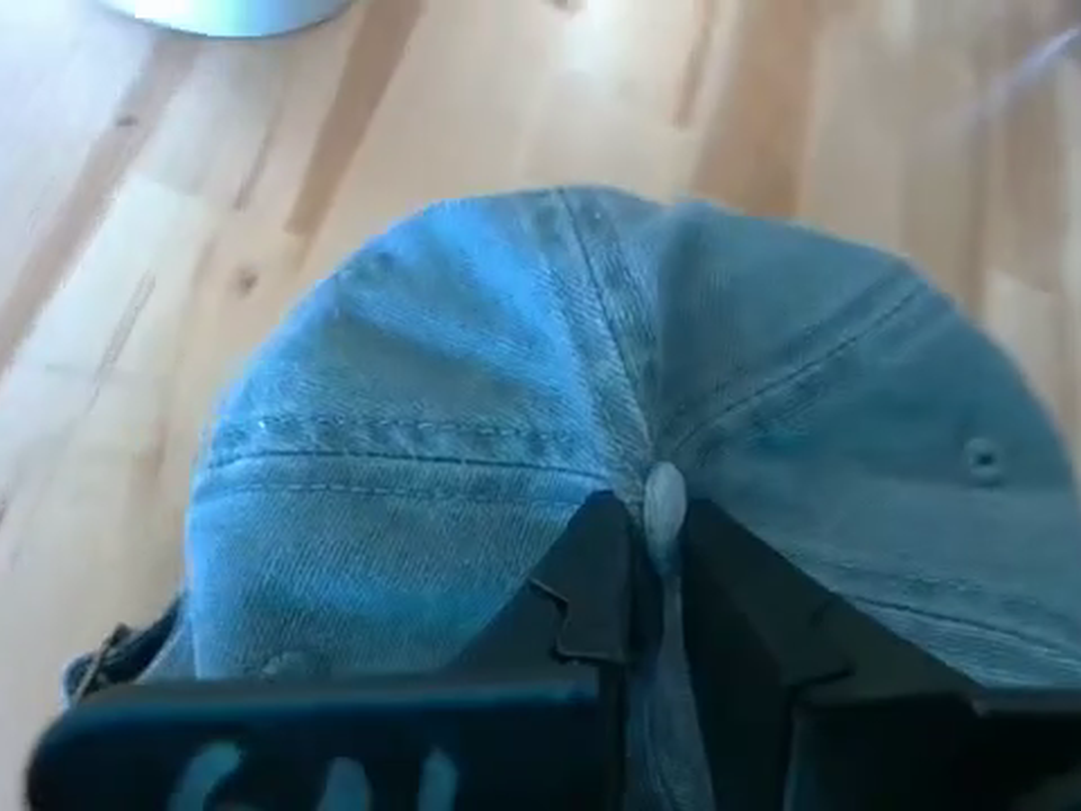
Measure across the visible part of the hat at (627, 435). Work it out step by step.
Physical size ≈ 14.4 cm
Opposite edges: (211, 433), (1056, 438)
Size in pixels = √((1056 - 211)² + (438 - 433)²) = 845 px
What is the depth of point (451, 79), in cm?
21.1
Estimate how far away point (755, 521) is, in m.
0.114
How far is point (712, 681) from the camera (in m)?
0.081
